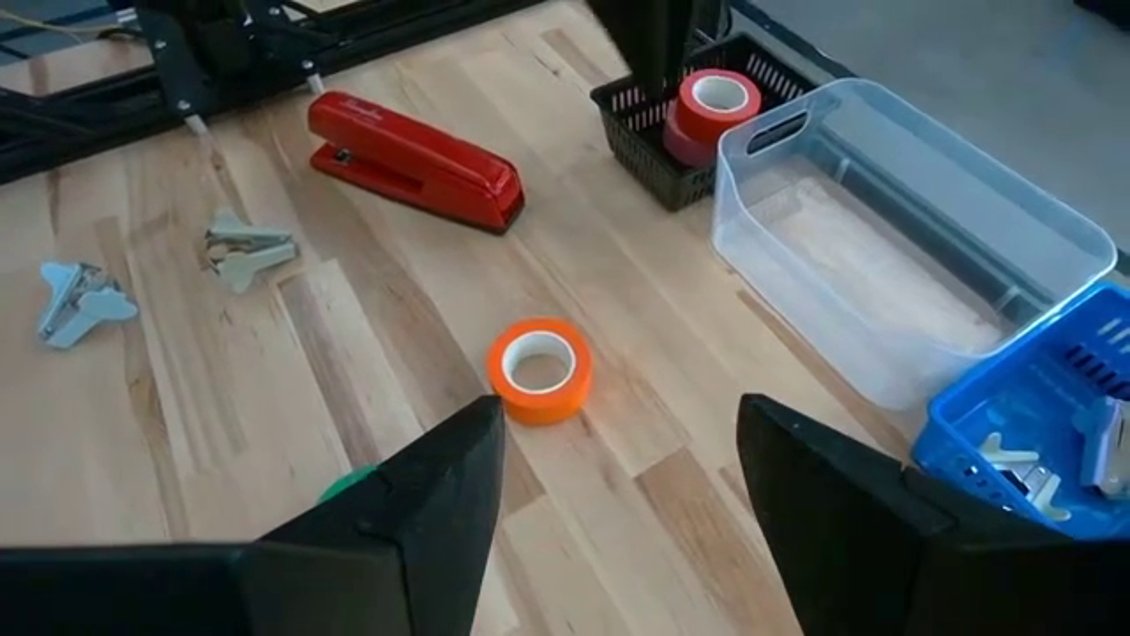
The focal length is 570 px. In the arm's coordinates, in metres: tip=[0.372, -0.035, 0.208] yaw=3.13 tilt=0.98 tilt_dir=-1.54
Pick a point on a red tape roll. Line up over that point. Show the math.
Red tape roll: pixel (710, 103)
Where the gripper would land: (627, 608)
Gap right in the picture ≈ 0.084 m
Gap up in the picture ≈ 0.351 m
Picture right, in the arm's axes = (cos(yaw), sin(yaw)) = (cos(3.13), sin(3.13)) = (-1.000, 0.012)
Picture up, in the arm's axes = (-sin(yaw), cos(yaw)) = (-0.012, -1.000)
Move = gap right × picture right + gap up × picture up = 0.084 × (-1.000, 0.012) + 0.351 × (-0.012, -1.000) = (-0.088, -0.350) m
Target = tip + move = (0.372, -0.035) + (-0.088, -0.350) = (0.284, -0.385) m
Length of the move = √((-0.088)² + (-0.350)²) = 0.361 m
Lined up to begin with (within 0.02 m)? 0.361 ≥ 0.02, so no
